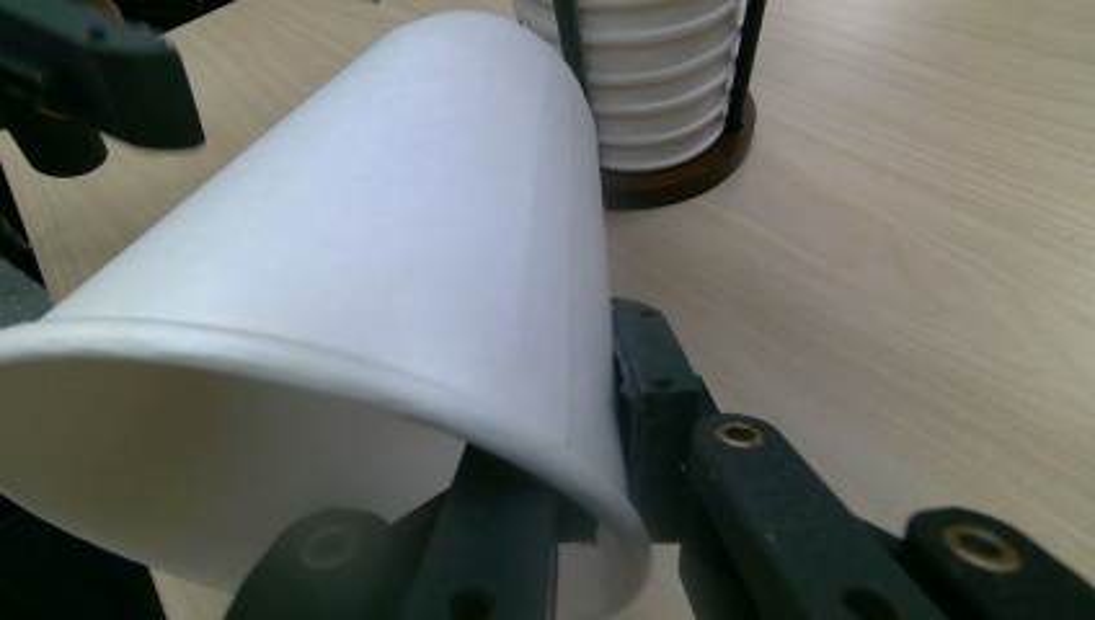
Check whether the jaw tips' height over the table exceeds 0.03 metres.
yep
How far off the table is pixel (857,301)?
0.000 metres
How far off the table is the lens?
0.163 metres
